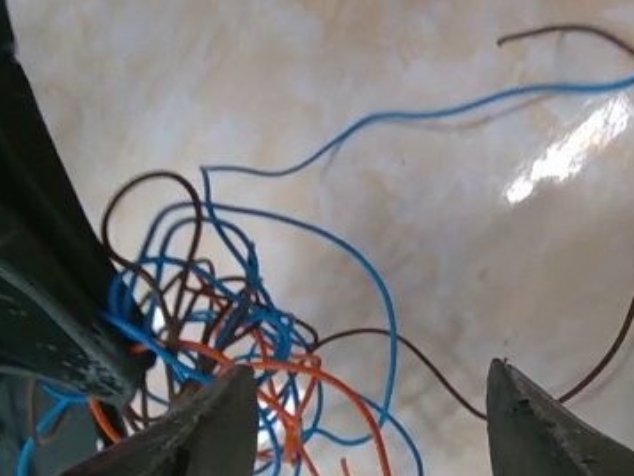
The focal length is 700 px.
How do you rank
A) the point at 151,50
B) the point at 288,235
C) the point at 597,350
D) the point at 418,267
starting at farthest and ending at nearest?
the point at 151,50
the point at 288,235
the point at 418,267
the point at 597,350

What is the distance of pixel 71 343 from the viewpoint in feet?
0.54

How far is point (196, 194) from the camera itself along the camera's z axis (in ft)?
1.06

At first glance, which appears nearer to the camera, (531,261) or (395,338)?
(531,261)

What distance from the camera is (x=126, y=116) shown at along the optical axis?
1.270 feet

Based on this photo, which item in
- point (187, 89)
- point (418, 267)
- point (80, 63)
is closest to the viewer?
point (418, 267)

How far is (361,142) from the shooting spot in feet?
0.90

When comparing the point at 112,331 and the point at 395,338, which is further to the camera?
the point at 395,338

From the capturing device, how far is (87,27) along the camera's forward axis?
16.94 inches

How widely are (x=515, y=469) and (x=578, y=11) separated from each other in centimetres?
16.5

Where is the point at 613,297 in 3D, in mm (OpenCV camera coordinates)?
(88, 17, 198)

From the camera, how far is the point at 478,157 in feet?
0.78

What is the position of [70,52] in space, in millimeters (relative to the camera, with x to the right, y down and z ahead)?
(-146, -110, 440)

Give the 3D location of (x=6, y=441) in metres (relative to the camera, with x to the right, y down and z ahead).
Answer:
(-0.175, 0.115, 0.403)

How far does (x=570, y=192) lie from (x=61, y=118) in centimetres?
32.5

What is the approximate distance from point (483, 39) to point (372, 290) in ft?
0.32

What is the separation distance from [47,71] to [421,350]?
32.8 cm

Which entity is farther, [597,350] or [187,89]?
[187,89]

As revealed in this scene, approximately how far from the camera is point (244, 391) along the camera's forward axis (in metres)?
0.13

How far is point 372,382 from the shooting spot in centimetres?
25.1

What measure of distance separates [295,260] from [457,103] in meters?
0.09

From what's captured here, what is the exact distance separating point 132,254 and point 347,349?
0.15m

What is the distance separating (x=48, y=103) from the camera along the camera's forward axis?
448mm
